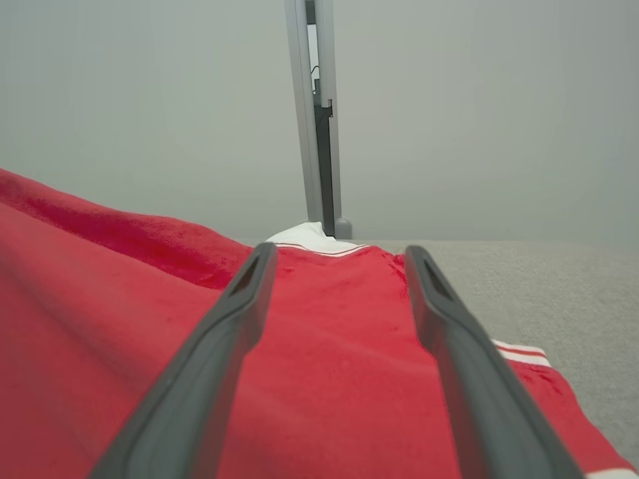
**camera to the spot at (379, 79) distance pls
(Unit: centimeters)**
62.9 centimeters.

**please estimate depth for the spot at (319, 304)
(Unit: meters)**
0.279 meters.

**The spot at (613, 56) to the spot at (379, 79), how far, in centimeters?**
41.6 centimeters.

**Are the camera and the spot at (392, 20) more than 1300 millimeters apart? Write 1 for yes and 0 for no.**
0

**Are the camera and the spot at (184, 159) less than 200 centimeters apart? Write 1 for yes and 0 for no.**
1

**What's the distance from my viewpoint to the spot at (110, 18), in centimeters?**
65.2 centimeters.

